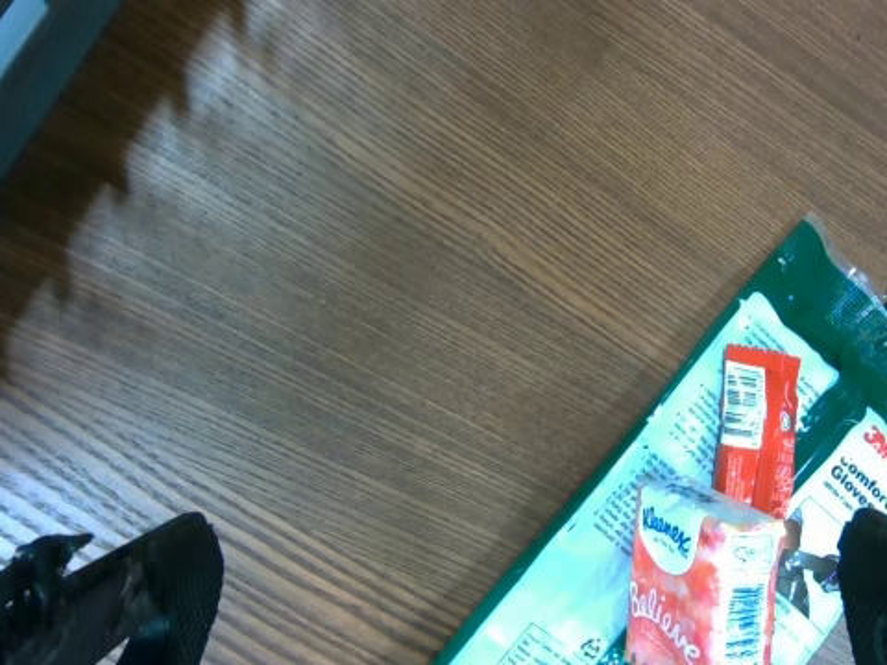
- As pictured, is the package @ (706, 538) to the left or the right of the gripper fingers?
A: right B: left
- A
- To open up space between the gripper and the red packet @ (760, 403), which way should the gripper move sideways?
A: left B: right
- A
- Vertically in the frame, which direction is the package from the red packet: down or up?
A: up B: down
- B
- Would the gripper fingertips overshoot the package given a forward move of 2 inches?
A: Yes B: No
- B
